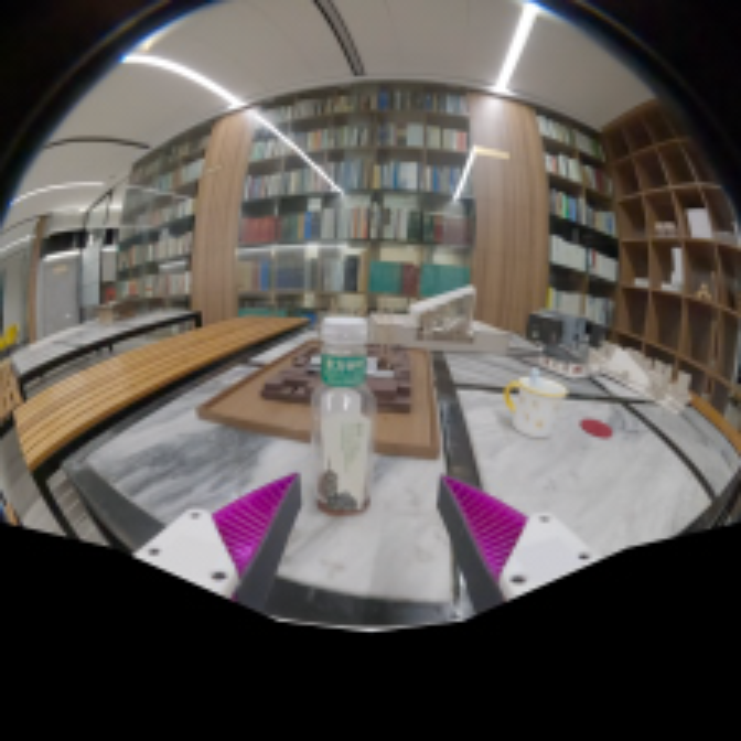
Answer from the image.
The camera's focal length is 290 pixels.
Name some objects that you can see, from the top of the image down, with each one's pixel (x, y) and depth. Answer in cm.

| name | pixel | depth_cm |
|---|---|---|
| wooden bookshelf | [398, 233] | 231.3 |
| book | [352, 266] | 245.9 |
| book | [408, 276] | 241.8 |
| black box | [540, 329] | 88.9 |
| clear plastic bottle | [342, 405] | 25.4 |
| white yellow mug | [537, 408] | 44.1 |
| red round coaster | [597, 428] | 47.7 |
| wooden tray | [415, 435] | 45.4 |

